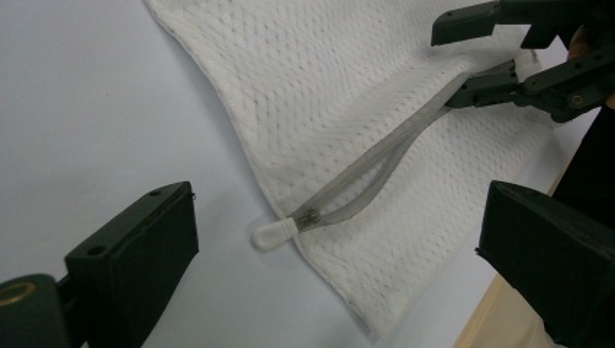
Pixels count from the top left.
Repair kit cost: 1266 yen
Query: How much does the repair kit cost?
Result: 1266 yen
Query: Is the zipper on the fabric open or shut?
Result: The zipper is partly open, with a gap between its two sides.
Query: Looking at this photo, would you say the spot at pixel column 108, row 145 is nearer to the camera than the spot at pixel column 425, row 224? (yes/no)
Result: yes
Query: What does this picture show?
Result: Dark robot gripper fingers are around a piece of textured fabric with a zip, lying on a pale surface.
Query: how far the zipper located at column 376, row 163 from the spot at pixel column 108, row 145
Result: 13.0 cm
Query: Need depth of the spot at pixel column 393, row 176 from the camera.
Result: 18.4 cm
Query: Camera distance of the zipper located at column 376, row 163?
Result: 17.9 cm
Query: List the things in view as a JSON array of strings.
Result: ["white textured fabric", "grey zipper", "white tab at the end of the zipper", "dark gripper fingers", "pale tabletop"]
